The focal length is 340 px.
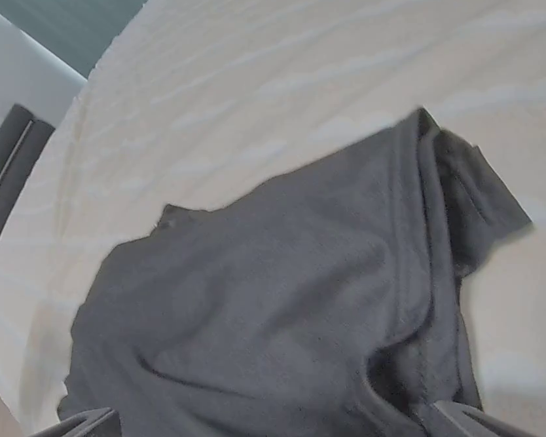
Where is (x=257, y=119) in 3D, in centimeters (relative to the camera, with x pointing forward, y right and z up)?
(29.9, -1.4, 8.8)

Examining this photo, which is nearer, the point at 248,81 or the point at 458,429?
the point at 458,429

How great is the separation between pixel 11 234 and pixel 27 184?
0.171m

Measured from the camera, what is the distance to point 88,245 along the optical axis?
0.377 m

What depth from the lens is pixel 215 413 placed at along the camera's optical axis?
14.9cm

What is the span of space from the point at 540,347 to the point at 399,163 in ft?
0.330

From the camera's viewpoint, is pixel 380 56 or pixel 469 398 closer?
pixel 469 398

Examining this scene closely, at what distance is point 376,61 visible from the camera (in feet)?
0.815

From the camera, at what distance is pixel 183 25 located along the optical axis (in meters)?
0.605

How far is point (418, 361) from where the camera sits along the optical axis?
0.124 metres

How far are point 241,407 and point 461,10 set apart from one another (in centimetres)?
31.3

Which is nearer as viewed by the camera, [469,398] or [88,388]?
[469,398]

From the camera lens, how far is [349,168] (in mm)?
167

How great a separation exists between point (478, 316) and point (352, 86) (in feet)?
0.616

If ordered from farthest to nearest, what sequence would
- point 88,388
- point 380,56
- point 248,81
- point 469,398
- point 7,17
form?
point 7,17
point 248,81
point 380,56
point 88,388
point 469,398

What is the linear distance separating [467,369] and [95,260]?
0.359m

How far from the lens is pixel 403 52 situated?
238 millimetres

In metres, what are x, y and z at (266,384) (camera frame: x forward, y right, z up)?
(0.145, -0.003, -0.076)

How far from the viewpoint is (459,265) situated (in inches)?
5.32

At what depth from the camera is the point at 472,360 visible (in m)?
0.128

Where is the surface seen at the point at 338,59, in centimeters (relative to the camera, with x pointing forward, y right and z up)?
(27.7, 5.6, 13.7)

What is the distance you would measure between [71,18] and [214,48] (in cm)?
197.6

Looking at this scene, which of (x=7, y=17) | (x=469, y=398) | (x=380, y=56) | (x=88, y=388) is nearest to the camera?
(x=469, y=398)
